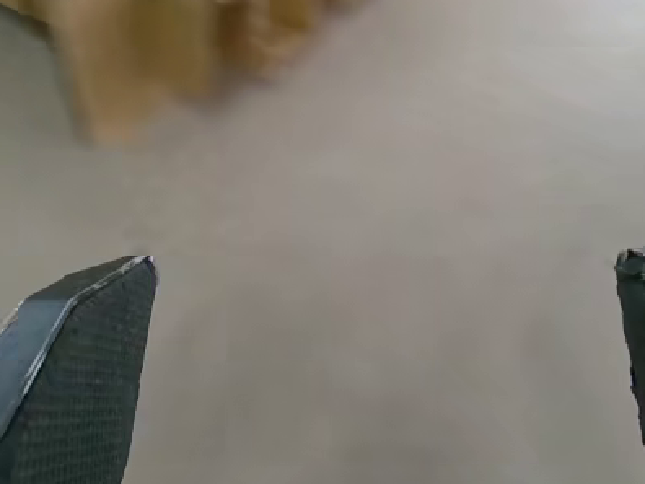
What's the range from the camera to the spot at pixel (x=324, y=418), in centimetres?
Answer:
Its depth is about 12.1 centimetres.
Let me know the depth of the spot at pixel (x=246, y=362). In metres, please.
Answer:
Close to 0.126 metres.
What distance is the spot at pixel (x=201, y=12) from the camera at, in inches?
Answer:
The camera is 6.4 inches from the spot at pixel (x=201, y=12).
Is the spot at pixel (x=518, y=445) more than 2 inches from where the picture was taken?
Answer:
yes
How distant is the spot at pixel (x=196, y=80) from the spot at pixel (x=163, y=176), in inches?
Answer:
Straight line: 1.3 inches.
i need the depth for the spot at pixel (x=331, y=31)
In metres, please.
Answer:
That's 0.207 metres.
